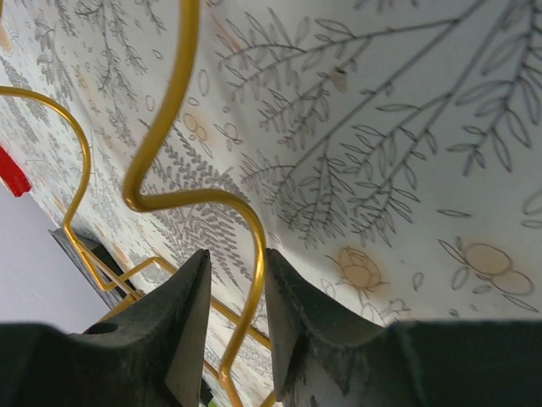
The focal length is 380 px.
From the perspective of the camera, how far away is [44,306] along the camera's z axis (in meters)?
0.798

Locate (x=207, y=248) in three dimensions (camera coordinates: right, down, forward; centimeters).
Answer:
(-3.7, 2.6, 21.8)

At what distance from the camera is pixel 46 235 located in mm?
833

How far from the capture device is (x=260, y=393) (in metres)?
0.353

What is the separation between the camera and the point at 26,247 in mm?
808

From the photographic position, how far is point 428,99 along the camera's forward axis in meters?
0.081

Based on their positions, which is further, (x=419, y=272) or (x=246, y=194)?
(x=246, y=194)

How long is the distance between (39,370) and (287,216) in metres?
0.116

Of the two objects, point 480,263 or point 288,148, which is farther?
point 288,148

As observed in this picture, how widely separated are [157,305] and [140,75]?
0.349 ft

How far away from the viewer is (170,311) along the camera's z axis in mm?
82

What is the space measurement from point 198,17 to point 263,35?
2.5 centimetres

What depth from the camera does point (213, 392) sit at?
1.816 feet

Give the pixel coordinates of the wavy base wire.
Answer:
(167, 126)

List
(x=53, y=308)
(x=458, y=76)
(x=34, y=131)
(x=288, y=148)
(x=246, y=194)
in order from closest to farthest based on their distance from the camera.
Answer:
(x=458, y=76) < (x=288, y=148) < (x=246, y=194) < (x=34, y=131) < (x=53, y=308)

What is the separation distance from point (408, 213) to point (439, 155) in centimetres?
2.1

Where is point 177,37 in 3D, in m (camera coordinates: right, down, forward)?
(-0.031, -0.054, 0.123)

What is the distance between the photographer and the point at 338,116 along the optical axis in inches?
3.90
